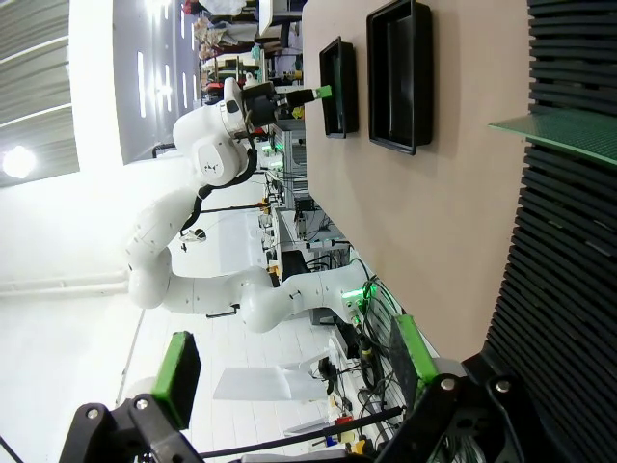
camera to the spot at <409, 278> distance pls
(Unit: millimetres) 482 mm
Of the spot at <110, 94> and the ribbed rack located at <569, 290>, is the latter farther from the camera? no
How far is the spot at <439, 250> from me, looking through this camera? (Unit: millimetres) 396 mm
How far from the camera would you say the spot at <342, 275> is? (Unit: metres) 1.056 m
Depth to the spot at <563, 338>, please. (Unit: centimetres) 19.1 cm
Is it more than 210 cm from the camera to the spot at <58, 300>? yes
